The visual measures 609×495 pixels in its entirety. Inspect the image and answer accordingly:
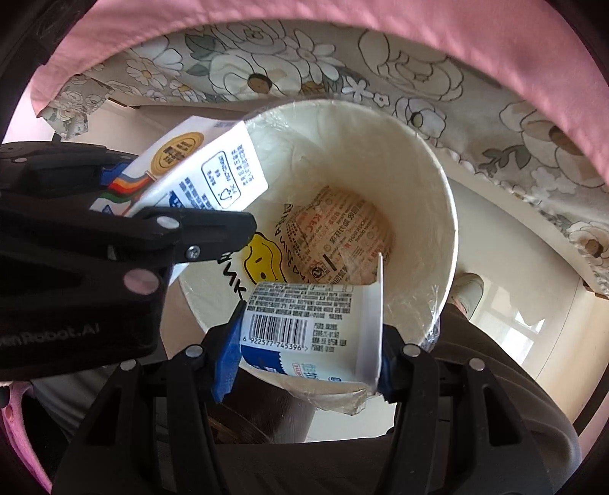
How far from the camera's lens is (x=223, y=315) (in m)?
0.235

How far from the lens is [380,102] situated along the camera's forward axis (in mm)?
155

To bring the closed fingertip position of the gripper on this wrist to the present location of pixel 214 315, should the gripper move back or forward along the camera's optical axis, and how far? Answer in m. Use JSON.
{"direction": "forward", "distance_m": 0.094}

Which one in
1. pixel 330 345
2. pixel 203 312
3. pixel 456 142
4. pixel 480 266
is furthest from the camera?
pixel 480 266

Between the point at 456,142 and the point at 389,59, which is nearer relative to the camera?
the point at 389,59

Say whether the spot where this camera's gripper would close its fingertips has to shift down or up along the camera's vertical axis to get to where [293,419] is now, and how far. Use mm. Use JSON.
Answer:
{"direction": "down", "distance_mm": 230}

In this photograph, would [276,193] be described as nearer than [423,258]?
No

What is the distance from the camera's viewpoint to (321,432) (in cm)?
51.3

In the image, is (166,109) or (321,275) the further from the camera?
(166,109)

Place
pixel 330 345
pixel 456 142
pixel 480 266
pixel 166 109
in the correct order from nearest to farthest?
pixel 330 345 < pixel 456 142 < pixel 480 266 < pixel 166 109

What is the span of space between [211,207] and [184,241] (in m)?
0.028

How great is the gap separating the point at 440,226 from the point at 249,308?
153 mm

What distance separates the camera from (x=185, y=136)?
0.088 metres

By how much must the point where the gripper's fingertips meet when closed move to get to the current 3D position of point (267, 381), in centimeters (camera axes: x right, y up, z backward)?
(-3.2, -8.2, -5.5)

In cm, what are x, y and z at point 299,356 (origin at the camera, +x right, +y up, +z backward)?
(-0.1, -4.4, -9.0)

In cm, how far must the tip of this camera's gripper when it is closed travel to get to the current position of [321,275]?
31.9

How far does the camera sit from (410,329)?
159 millimetres

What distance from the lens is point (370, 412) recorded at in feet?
1.564

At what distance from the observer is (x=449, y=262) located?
0.477 ft

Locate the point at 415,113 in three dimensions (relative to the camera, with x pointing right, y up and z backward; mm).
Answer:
(88, 106, -144)

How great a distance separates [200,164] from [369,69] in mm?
133

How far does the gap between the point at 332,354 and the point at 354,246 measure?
0.364 metres

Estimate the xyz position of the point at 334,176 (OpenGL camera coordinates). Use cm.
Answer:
(4.7, 10.7, -32.8)

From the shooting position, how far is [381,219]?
39.6 cm

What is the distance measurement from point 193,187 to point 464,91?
0.149m

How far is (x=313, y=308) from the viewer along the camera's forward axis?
3.85 inches

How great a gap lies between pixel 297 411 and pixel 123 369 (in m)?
0.343
